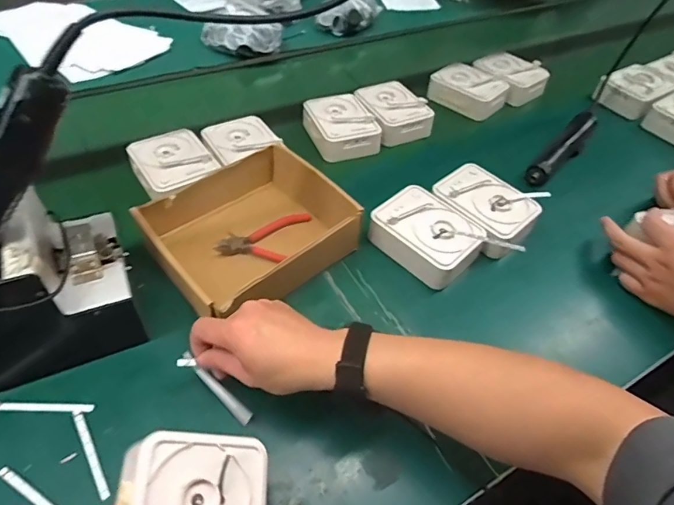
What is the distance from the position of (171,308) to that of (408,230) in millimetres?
292

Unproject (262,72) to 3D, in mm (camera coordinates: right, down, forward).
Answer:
(-152, -368, 944)

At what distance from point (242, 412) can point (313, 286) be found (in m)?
0.17

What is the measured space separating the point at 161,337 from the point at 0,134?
0.807 feet

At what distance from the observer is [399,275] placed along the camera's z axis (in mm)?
583

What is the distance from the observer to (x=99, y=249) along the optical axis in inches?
18.17

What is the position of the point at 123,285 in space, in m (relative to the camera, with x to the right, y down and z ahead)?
(-0.205, 0.032, 0.447)

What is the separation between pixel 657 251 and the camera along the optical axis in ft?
1.79

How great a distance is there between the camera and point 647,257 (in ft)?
1.81

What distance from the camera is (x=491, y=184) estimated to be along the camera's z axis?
0.62 m

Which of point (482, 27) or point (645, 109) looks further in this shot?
point (482, 27)

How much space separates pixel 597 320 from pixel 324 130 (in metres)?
0.47

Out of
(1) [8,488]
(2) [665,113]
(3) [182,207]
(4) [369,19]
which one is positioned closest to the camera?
(1) [8,488]

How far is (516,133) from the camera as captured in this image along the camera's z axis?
0.94 m

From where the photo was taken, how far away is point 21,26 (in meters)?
0.94

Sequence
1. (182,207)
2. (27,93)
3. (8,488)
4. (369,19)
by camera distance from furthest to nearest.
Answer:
(369,19)
(182,207)
(8,488)
(27,93)

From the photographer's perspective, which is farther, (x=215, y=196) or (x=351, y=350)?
(x=215, y=196)

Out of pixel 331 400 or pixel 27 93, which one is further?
pixel 331 400

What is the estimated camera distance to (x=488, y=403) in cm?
37.3

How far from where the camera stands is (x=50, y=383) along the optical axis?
0.46 meters

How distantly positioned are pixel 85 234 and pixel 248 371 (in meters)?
0.21

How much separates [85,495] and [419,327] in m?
0.36

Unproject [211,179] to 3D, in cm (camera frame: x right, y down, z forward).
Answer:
(-16.1, -9.4, 59.3)
